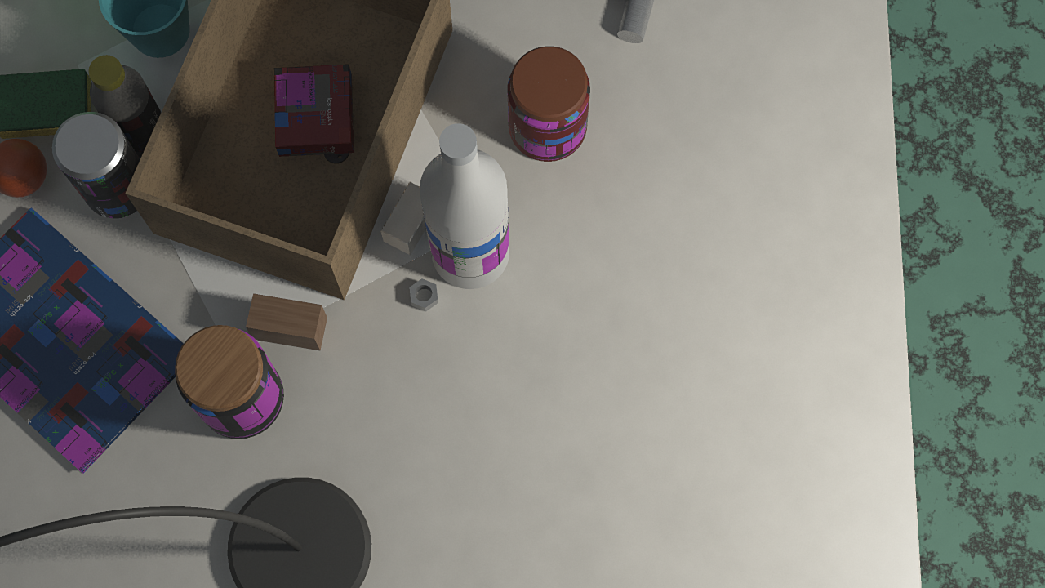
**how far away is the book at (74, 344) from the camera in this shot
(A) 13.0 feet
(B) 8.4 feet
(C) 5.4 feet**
(C)

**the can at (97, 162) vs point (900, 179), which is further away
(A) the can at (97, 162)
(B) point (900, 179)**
(B)

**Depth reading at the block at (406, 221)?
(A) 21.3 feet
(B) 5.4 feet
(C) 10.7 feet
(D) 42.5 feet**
(B)

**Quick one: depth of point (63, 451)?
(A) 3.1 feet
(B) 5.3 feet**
(B)

